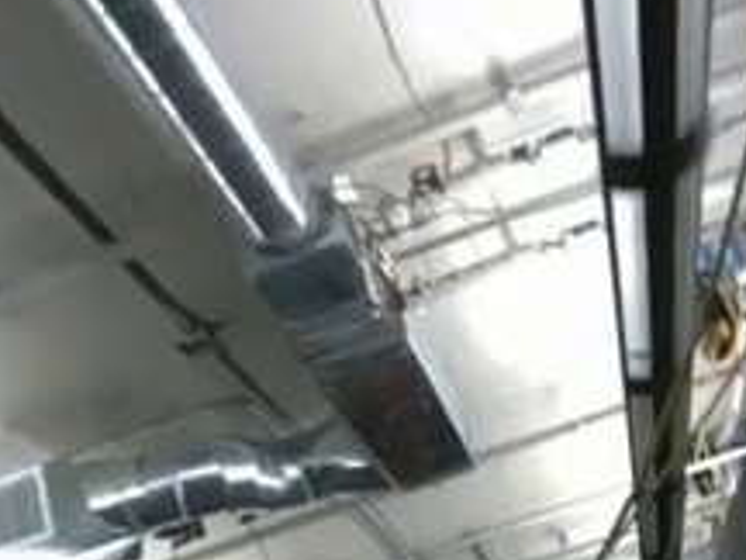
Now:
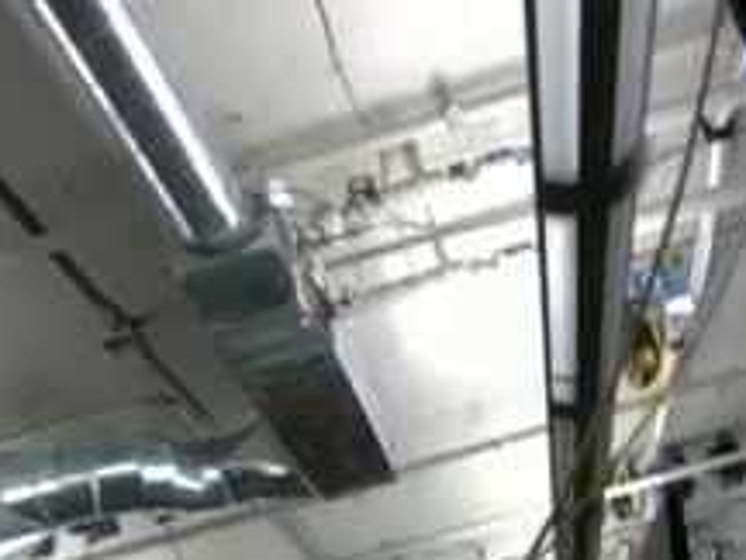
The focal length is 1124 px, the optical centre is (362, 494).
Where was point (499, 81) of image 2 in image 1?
[557, 60]
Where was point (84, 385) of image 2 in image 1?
[162, 390]
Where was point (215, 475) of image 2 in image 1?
[296, 472]
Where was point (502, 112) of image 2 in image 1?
[562, 91]
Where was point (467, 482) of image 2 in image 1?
[546, 466]
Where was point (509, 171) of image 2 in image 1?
[571, 150]
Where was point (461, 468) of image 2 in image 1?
[539, 452]
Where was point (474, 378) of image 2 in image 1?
[548, 360]
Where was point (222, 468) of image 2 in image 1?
[302, 465]
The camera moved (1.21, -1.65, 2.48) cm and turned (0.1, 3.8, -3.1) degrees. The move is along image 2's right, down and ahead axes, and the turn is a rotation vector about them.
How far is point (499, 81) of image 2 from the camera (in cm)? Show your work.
Match in image 1: (557, 60)
Lens distortion: small
Without the rotation = (557, 60) rotated by (-0.1, -3.8, 3.1) degrees = (504, 76)
Disparity in x = 504 - 499 = 5 px, too small to triangulate
Depth: about 213.6 cm
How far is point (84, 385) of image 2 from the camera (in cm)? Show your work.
Match in image 1: (162, 390)
Lens distortion: small
Without the rotation = (162, 390) rotated by (-0.1, -3.8, 3.1) degrees = (90, 378)
Disparity in y = 378 - 385 = -7 px, too small to triangulate
Depth: about 288.6 cm
